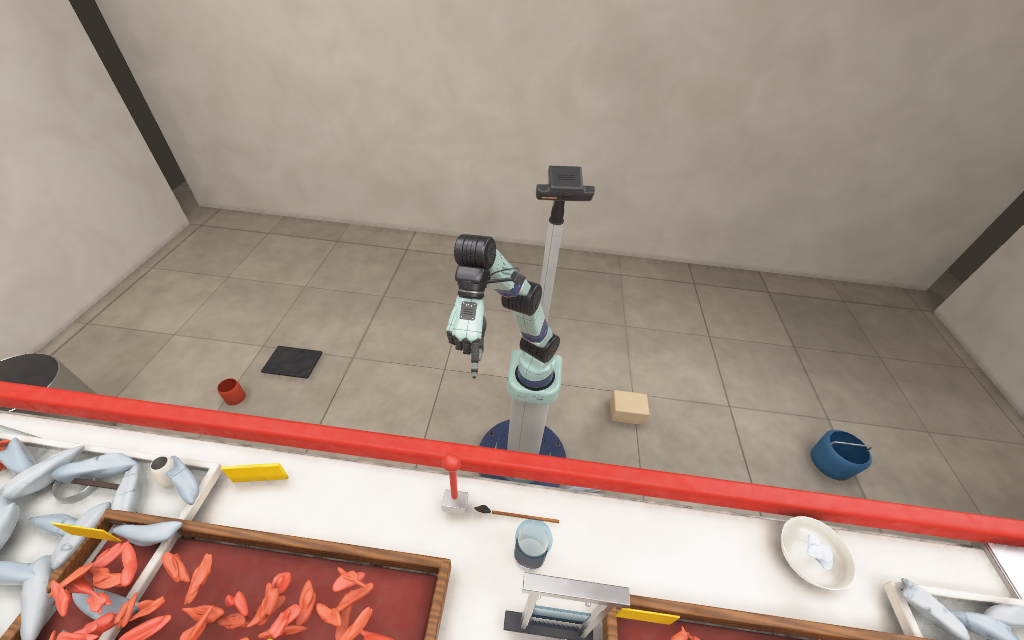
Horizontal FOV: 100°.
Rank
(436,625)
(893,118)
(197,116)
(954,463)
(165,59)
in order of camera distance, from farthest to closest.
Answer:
(197,116) → (165,59) → (893,118) → (954,463) → (436,625)

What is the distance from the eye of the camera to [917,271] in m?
3.53

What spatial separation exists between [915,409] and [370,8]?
4.28m

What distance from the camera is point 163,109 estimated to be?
3312 mm

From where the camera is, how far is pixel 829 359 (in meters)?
3.02

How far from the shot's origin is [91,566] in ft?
3.19

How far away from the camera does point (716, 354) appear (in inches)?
117.66

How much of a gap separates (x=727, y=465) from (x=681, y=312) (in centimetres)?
123.6

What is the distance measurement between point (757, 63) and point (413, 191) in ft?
8.36

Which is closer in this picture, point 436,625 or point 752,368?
point 436,625

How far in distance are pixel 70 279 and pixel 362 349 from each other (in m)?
1.95

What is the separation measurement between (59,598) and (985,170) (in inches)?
193.95

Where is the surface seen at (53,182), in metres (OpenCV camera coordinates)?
(-2.813, -0.844, 2.645)

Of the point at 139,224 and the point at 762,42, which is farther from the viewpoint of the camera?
the point at 139,224

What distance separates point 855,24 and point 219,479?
3.78m

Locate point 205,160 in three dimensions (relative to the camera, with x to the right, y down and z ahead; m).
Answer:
(-2.544, -1.324, 3.578)

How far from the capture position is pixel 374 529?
123.1cm

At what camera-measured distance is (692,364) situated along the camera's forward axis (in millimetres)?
2911

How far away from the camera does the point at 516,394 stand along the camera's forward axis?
1.74 m

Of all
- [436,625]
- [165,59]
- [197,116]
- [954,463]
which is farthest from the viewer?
[197,116]

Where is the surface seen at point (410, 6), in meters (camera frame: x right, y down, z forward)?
(-0.627, -1.937, 2.663)

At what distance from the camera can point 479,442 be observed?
2.41 metres

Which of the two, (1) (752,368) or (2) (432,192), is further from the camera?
(2) (432,192)
